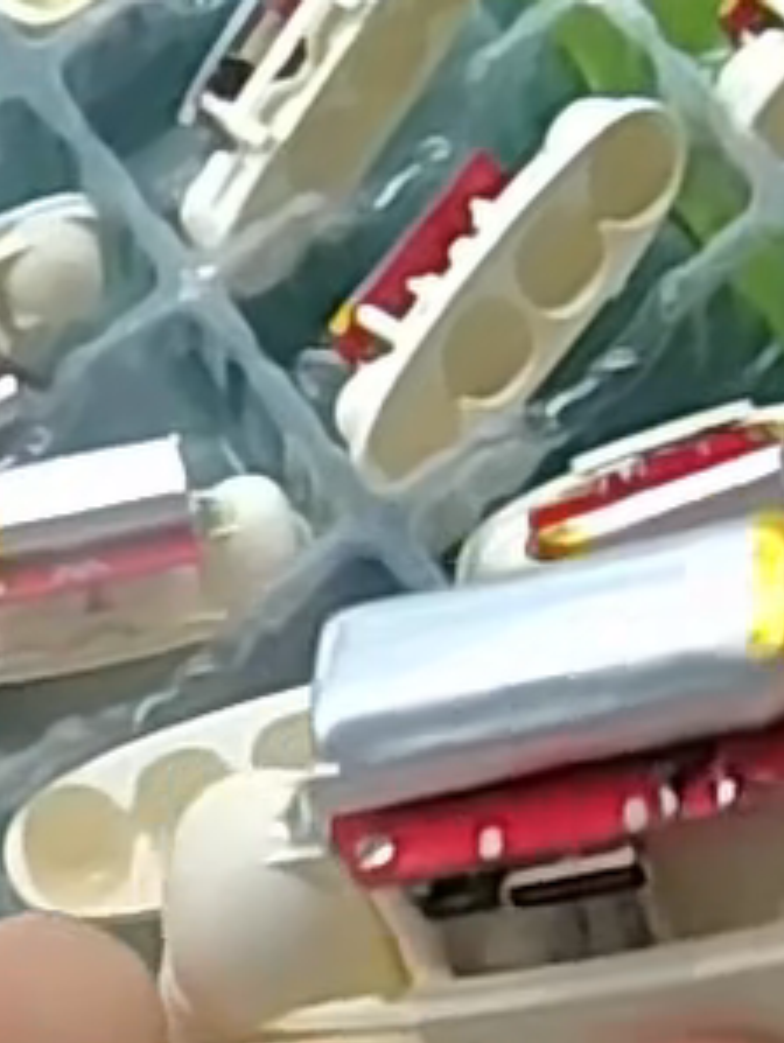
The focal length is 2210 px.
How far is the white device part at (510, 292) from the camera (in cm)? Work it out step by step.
Edges: (346, 446), (683, 126)
Actual size: about 6.6 cm
Size in the image = sqrt((683 - 346)^2 + (446 - 126)^2) = 465 px
Depth = focal length * actual size / size in the image = 2210 * 6.6 / 465 = 31.4 cm
